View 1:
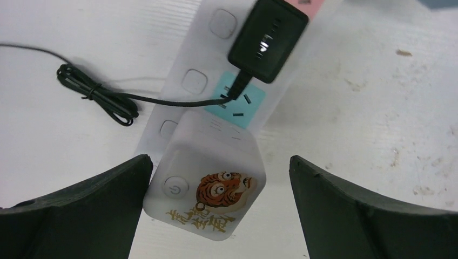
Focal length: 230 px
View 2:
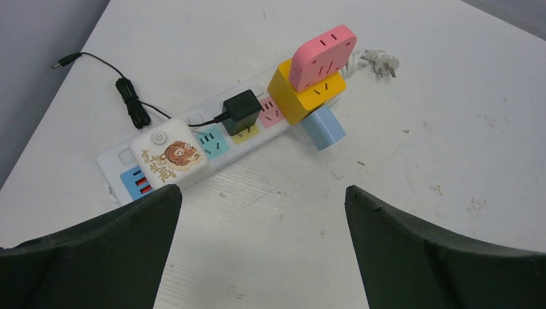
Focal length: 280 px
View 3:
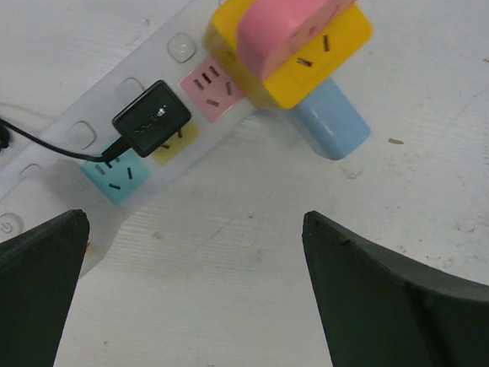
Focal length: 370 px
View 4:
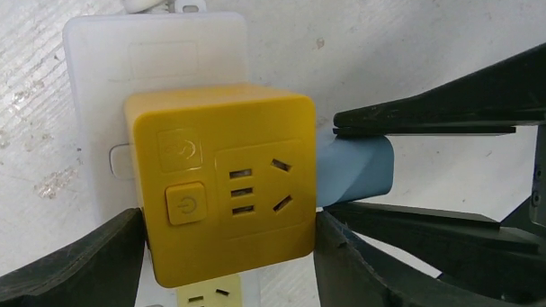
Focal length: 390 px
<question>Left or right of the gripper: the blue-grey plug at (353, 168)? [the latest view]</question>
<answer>right</answer>
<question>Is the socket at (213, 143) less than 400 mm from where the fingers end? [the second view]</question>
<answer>yes</answer>
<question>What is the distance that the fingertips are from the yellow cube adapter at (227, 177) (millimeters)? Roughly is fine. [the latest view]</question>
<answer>28</answer>
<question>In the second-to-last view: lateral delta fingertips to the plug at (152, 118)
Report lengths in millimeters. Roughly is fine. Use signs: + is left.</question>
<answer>23</answer>
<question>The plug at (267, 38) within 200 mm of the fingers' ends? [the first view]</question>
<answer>yes</answer>
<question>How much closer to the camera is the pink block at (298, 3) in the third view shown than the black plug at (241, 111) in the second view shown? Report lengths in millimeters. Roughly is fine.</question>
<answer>172</answer>
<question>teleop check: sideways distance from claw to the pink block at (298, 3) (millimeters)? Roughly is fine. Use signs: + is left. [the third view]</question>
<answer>-34</answer>
